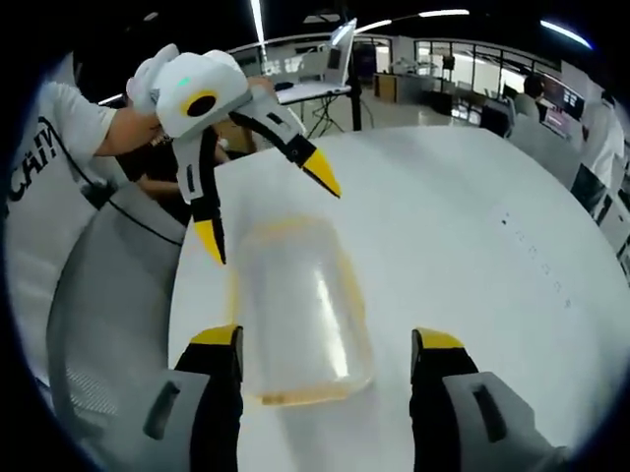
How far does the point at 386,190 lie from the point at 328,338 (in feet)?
0.926

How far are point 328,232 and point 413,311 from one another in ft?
0.549

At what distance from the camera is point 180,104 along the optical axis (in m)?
0.093

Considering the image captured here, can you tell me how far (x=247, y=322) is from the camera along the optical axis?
22.9 centimetres

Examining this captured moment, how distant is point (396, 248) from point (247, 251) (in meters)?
0.221

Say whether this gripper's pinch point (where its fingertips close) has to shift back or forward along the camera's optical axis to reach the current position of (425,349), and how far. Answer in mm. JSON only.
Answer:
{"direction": "back", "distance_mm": 44}

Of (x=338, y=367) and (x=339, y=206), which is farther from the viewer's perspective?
(x=339, y=206)

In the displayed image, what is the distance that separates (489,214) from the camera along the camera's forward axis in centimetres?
30.3

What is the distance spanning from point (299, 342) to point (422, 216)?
0.265m

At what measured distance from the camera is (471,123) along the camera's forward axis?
9.631 feet

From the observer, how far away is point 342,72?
489 mm

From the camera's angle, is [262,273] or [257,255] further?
[257,255]

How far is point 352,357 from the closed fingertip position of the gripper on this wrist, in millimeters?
94

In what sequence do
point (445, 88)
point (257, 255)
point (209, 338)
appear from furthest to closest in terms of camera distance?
point (445, 88) > point (257, 255) > point (209, 338)

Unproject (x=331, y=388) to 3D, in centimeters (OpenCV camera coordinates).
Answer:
(0.7, 14.9, 17.0)

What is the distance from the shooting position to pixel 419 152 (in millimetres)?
479

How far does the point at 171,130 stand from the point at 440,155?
0.572 m

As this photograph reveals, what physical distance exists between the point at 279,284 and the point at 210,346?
18.4 cm

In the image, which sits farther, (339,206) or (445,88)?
(445,88)

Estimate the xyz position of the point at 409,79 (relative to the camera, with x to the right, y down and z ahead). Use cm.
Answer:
(190.5, -357.3, 331.8)

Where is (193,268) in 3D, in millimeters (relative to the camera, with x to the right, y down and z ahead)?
(-217, 48, 296)

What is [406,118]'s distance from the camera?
303.1 cm

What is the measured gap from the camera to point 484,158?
1.510 feet

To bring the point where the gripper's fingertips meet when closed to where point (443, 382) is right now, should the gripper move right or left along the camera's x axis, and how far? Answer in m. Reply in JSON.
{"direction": "right", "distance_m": 0.035}

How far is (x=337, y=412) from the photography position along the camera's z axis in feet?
0.497

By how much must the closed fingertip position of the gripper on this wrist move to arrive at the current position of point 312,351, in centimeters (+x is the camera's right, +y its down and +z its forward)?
(-2.4, 6.4, 7.2)

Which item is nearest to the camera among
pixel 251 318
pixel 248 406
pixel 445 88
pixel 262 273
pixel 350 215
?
pixel 248 406
